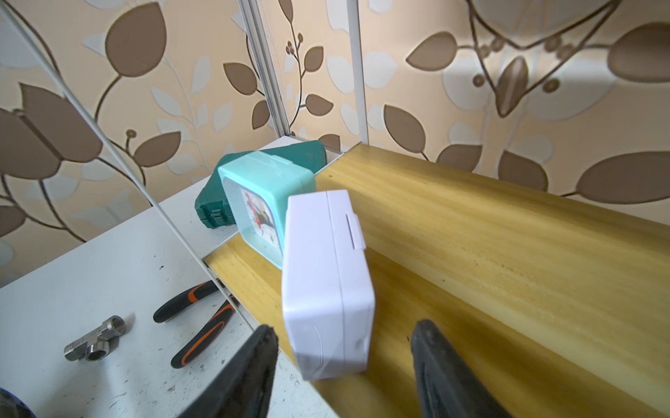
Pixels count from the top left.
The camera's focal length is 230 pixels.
- I need to center on the metal pipe fitting at (96, 338). Shift left or right?
- left
- how much to move the arm left or right and up or down so it lines up with the lilac clock at (328, 283)
Give it in millimetres.
- left 5 mm and up 27 mm
- How far away along the pointing direction is the metal pipe fitting at (96, 338) from the gripper fingertips? Give it in millimetres.
- 128 mm
